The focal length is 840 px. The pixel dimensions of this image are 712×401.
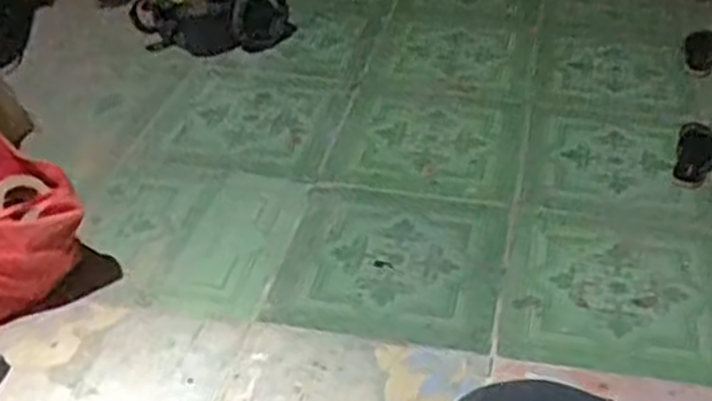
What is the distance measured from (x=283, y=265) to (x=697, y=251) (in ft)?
2.42

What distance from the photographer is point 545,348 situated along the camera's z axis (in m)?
1.30

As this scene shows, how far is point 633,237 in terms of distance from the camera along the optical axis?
1.50 meters

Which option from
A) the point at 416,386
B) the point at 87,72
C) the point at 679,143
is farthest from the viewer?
the point at 87,72

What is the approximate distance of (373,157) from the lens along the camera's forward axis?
1.66m

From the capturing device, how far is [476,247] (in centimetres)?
145.9

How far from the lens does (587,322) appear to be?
1.34 m

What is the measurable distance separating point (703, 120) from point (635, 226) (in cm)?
37.2

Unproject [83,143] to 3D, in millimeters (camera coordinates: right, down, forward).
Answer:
(-586, -120, 1876)

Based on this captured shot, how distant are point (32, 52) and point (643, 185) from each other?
135.7 centimetres

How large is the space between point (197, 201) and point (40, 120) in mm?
454

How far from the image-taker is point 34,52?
1.95 meters

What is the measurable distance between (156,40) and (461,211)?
0.87 meters

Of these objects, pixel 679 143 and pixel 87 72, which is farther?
pixel 87 72

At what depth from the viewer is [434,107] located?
180.9cm

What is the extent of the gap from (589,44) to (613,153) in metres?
0.41

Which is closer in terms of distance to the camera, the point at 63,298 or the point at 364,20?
the point at 63,298

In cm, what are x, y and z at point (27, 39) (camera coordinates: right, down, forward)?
(-73.5, -35.9, 197.5)

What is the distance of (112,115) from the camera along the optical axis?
192.7 centimetres

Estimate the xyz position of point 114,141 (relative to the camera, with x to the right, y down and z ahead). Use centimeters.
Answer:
(-51.8, -12.6, 186.6)

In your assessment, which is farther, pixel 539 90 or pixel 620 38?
pixel 620 38

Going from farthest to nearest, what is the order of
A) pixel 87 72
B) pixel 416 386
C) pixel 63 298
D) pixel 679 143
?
pixel 87 72 > pixel 679 143 > pixel 63 298 > pixel 416 386

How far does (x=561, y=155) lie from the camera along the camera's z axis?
163.3 centimetres
